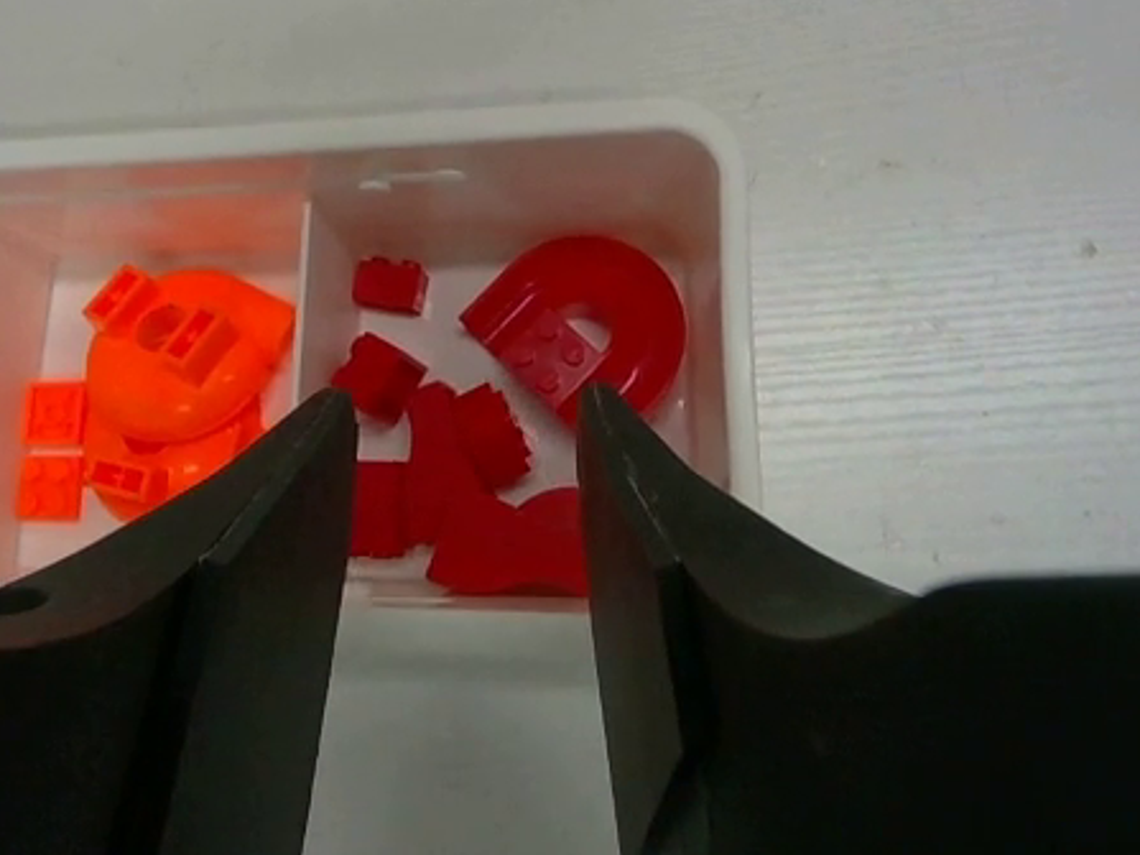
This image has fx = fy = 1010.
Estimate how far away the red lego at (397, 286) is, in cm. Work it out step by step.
Physical size ≈ 1.7 cm
Edge pixels: (353, 279), (423, 290)
Size in the image = √((423 − 353)² + (290 − 279)²) = 71 px
Depth = focal length × physical size / size in the image = 1010 × 1.7 / 71 = 24.2 cm
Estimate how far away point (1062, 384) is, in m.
0.219
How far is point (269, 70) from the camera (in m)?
0.277
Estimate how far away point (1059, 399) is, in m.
0.218
